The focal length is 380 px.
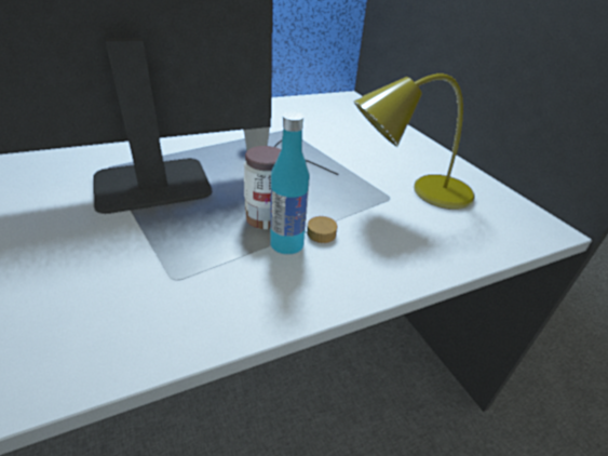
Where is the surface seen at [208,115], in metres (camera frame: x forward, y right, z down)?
(0.761, -0.187, -0.222)

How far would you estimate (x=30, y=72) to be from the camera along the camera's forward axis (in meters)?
0.611

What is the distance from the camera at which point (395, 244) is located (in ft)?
2.280

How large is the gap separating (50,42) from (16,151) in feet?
0.647

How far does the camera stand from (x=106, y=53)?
636 millimetres

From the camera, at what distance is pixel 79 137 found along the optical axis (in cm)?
69.2

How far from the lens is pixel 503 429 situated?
3.551ft

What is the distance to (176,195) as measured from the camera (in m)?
0.759

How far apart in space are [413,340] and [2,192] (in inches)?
47.28

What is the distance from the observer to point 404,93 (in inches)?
25.05

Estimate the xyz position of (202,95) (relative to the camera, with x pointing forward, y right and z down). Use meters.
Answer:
(0.735, -0.193, -0.252)

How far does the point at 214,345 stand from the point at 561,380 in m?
1.233

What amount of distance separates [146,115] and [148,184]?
140mm

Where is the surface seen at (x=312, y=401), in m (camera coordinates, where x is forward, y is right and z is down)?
(1.116, 0.026, 0.507)

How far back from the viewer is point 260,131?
89.7 centimetres

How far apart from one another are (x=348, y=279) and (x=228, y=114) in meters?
0.415

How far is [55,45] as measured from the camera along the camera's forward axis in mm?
604
